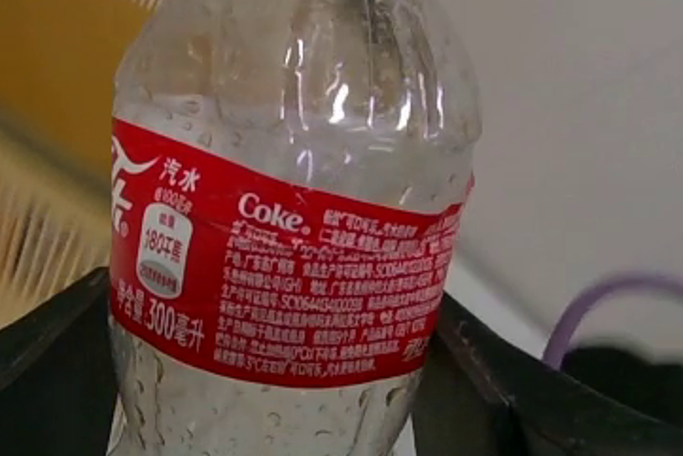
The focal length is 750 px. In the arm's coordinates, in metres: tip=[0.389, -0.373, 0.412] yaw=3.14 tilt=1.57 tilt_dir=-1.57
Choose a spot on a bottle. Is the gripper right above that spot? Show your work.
Bottle: at (299, 122)
Going straight down, the gripper lands at: (263, 292)
Error right in the picture ≈ -0.019 m, after correcting for the viewing angle (in raw pixels, the point is right of the landing spot)
Error up in the picture ≈ -0.015 m, after correcting for the viewing angle (in raw pixels, the point is above the landing spot)
Picture right, in the arm's axes = (cos(yaw), sin(yaw)) = (cos(3.14), sin(3.14)) = (-1.000, 0.002)
Picture up, in the arm's axes = (-sin(yaw), cos(yaw)) = (-0.002, -1.000)
Move = error right × picture right + error up × picture up = -0.019 × (-1.000, 0.002) + (-0.015) × (-0.002, -1.000) = (0.019, 0.015) m
Goal = tip + move = (0.389, -0.373) + (0.019, 0.015) = (0.408, -0.358) m
Length of the move = √(0.019² + 0.015²) = 0.024 m
Lined up (within 0.02 m)? 0.024 ≥ 0.02, so no
